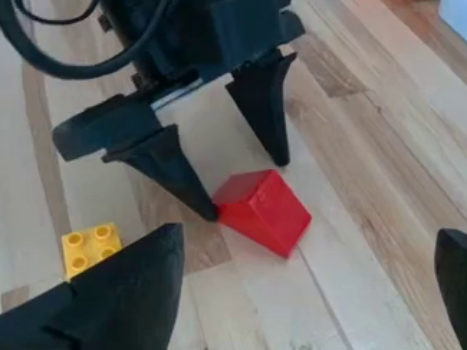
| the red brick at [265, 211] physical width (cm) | 4.4 |
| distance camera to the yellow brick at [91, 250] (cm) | 26.7 |
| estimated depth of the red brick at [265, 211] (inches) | 11.1 |
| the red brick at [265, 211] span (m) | 0.062 |
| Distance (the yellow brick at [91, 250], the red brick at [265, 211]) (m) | 0.103 |
